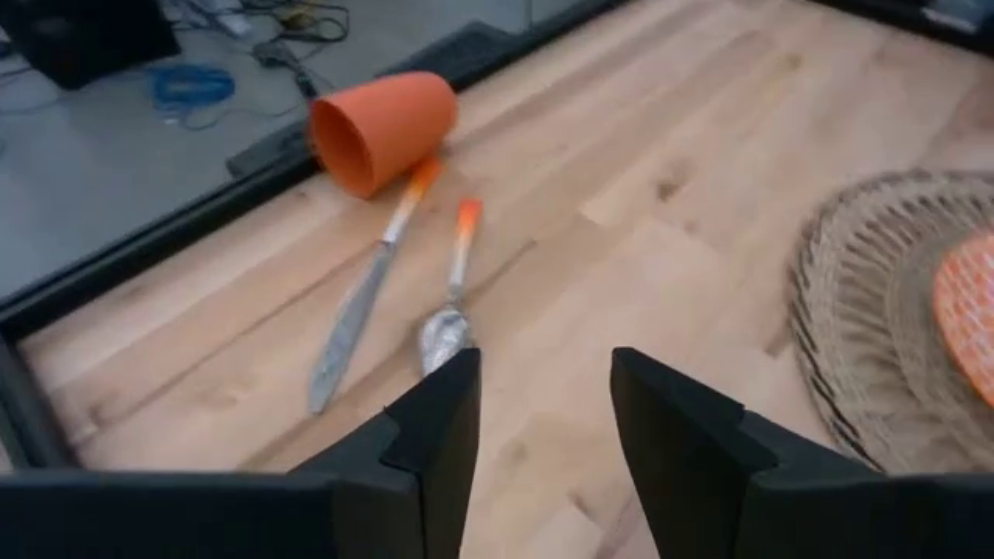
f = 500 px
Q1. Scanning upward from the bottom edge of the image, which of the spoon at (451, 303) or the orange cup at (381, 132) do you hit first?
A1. The spoon.

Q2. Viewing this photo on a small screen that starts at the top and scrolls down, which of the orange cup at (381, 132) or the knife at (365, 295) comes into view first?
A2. The orange cup.

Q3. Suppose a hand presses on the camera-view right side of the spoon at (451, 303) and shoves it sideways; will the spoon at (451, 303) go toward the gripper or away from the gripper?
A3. Away from the gripper.

